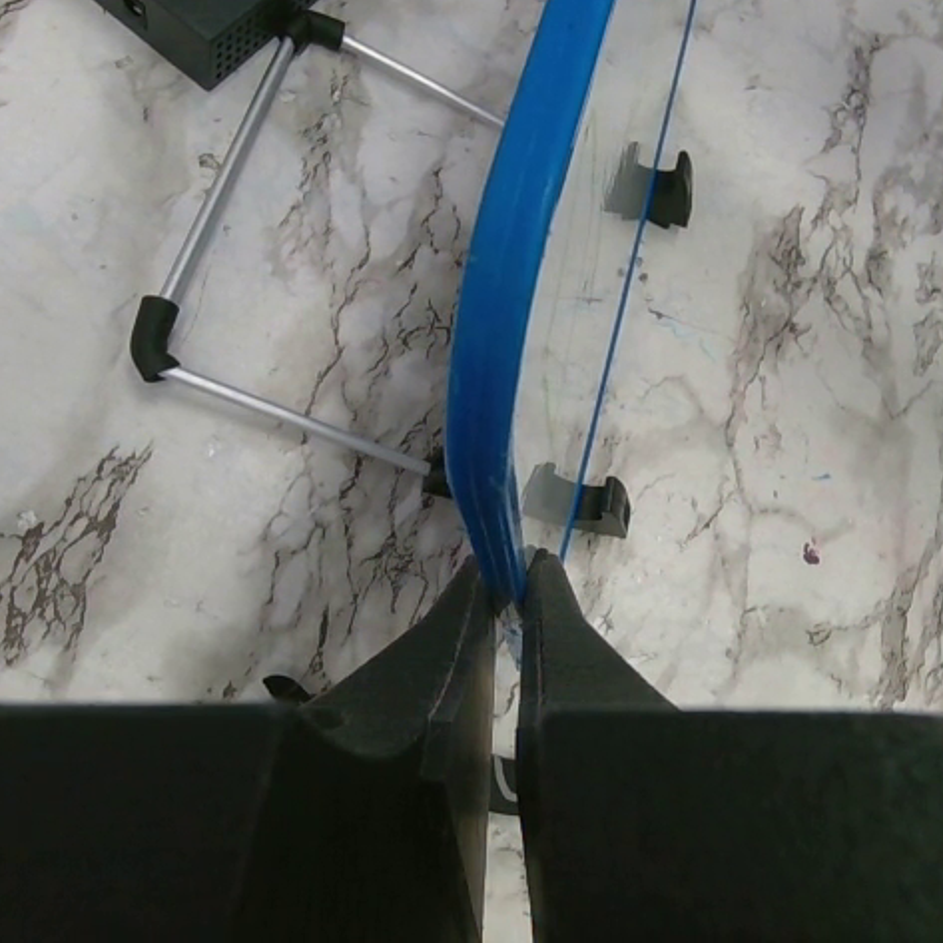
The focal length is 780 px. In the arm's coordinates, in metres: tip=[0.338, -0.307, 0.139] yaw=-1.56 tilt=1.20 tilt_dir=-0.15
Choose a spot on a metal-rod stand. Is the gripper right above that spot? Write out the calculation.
Metal-rod stand: pixel (314, 30)
Going straight down, the gripper lands at: (391, 630)
Gap right in the image ≈ -0.044 m
Gap up in the image ≈ 0.213 m
Image right, in the arm's axes = (cos(yaw), sin(yaw)) = (cos(-1.56), sin(-1.56)) = (0.011, -1.000)
Image up, in the arm's axes = (-sin(yaw), cos(yaw)) = (1.000, 0.011)
Move = gap right * image right + gap up * image up = -0.044 * (0.011, -1.000) + 0.213 * (1.000, 0.011) = (0.213, 0.046) m
Goal = tip + move = (0.338, -0.307) + (0.213, 0.046) = (0.551, -0.261) m
Length of the move = sqrt(0.213^2 + 0.046^2) = 0.218 m
Lined up (within 0.02 m)? 0.218 >= 0.02, so no
